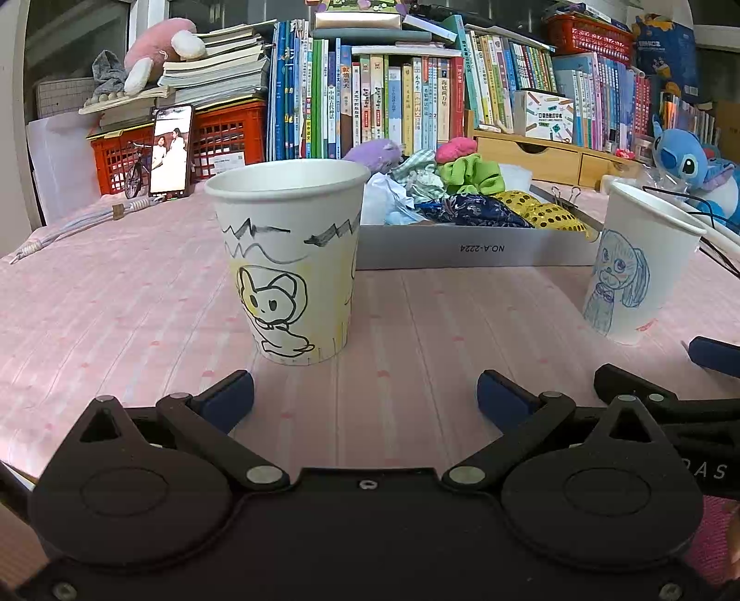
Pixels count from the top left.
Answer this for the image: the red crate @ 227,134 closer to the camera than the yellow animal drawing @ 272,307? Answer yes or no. no
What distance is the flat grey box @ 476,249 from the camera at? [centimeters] 24.8
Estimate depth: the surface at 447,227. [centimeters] 23.7
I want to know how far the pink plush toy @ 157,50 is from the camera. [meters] 0.419
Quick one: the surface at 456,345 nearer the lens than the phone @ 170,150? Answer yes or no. yes
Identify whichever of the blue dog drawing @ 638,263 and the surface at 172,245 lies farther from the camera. surface at 172,245
